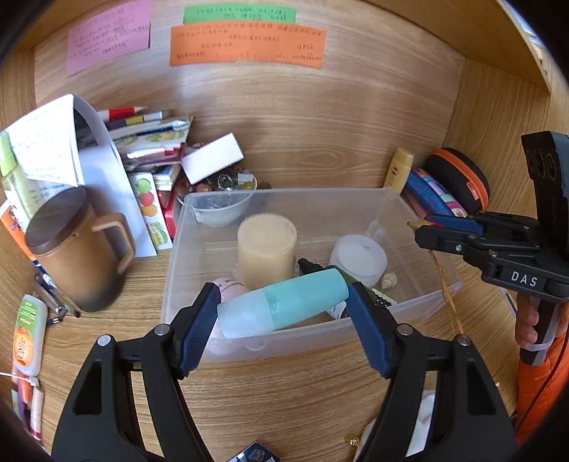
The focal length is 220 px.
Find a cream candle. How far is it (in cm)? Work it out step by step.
Location: (266, 249)
Opposite edges: (237, 251), (296, 251)
Apparent size = 296 - 237 = 59 px
Real size ≈ 5.1 cm
Depth = focal length * real size / apparent size = 220 * 5.1 / 59 = 19.0 cm
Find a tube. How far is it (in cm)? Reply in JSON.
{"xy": [282, 307], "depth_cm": 10.4}
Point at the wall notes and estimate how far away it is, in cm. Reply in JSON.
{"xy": [247, 44], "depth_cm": 20.3}
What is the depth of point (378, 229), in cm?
29.2
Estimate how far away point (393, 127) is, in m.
0.33
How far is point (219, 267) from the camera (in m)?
0.24
